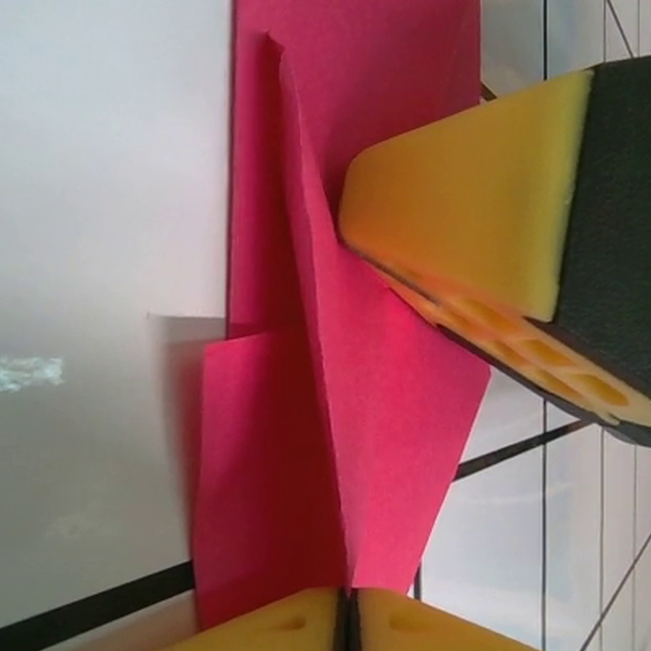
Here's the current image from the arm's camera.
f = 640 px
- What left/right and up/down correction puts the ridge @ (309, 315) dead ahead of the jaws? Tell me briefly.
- Slide 0.6 centimeters to the left and 3.8 centimeters up.
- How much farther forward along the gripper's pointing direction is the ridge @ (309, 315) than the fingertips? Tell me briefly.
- That'd be 2.5 centimeters.
